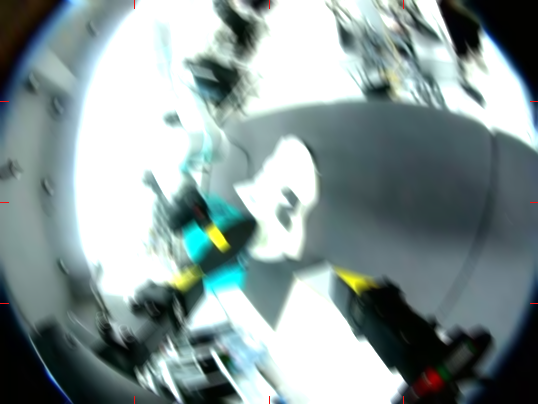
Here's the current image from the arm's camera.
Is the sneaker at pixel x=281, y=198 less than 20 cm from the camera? no
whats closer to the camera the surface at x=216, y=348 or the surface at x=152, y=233 surface at x=216, y=348
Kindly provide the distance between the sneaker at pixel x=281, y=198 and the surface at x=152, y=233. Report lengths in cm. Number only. 343.8
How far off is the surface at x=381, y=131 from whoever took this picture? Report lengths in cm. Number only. 26.1
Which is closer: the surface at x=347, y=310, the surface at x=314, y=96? surface at x=347, y=310
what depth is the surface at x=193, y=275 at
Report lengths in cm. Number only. 9.2
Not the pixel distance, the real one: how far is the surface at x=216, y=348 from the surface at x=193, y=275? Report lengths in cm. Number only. 290.3
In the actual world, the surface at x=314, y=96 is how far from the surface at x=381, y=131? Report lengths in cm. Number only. 129.2
